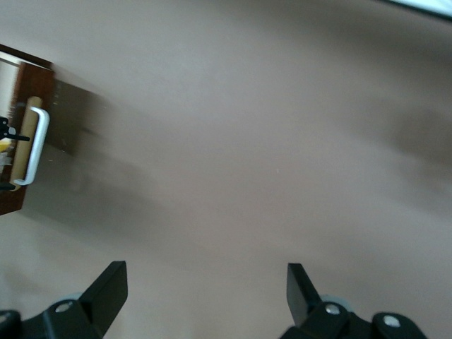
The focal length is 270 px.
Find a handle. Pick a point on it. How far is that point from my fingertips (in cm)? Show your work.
Where the fingertips would meet: at (209, 270), depth: about 16.4 cm
Handle: at (43, 123), depth: about 54.8 cm
Forward = object depth - fingertip depth = 54.8 - 16.4 = 38.4 cm
Right of the fingertips: about -36.2 cm
Down from the fingertips: about -15.6 cm
Distance = sqrt(forward^2 + right^2 + down^2) = sqrt(38.4^2 + (-36.2)^2 + (-15.6)^2) = 55.0 cm
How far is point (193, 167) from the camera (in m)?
0.653
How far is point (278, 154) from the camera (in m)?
0.615
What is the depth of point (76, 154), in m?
0.704
